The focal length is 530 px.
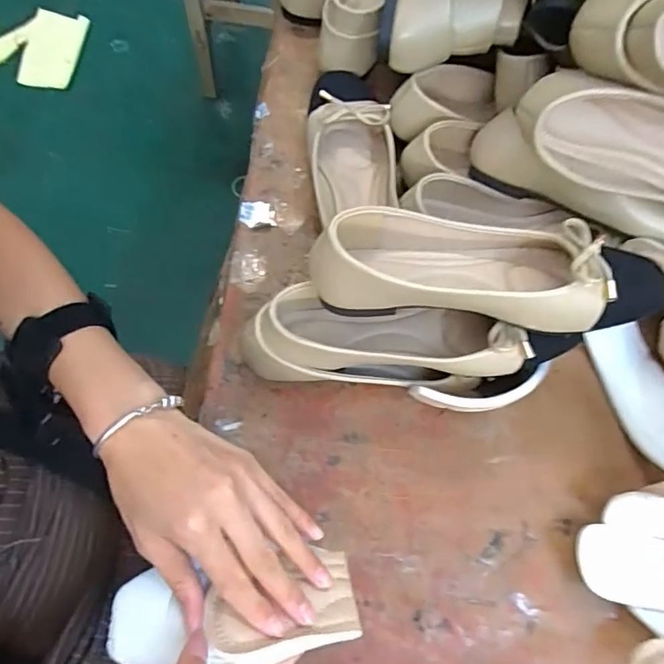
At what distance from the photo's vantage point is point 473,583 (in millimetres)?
413

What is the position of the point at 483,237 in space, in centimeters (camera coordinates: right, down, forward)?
(11.5, -7.2, 40.4)

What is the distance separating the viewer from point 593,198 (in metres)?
0.44

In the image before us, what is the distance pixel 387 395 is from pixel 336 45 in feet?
1.15

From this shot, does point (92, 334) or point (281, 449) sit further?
point (281, 449)

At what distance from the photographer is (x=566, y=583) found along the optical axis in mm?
415

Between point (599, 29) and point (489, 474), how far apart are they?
33.4cm

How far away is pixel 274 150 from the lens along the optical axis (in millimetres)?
547

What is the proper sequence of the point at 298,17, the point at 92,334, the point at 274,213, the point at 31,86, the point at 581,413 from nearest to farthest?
the point at 92,334, the point at 581,413, the point at 274,213, the point at 298,17, the point at 31,86

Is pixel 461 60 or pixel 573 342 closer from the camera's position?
pixel 573 342

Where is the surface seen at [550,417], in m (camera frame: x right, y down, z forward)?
(0.190, 0.075, 0.461)

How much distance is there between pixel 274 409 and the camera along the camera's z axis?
45.5 cm

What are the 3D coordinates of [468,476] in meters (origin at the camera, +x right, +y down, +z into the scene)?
(0.113, 0.120, 0.442)

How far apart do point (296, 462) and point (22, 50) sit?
1.60 m

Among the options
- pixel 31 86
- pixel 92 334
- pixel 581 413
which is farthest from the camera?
pixel 31 86

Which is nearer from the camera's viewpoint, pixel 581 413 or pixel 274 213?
pixel 581 413

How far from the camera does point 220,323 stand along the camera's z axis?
485 mm

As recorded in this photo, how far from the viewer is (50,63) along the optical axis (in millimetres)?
1476

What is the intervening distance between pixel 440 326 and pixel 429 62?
0.25 metres

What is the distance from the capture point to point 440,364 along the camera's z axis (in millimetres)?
395

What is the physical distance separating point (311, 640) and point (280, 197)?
385 millimetres

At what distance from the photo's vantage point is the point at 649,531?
16.42 inches

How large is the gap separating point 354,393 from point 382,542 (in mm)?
124
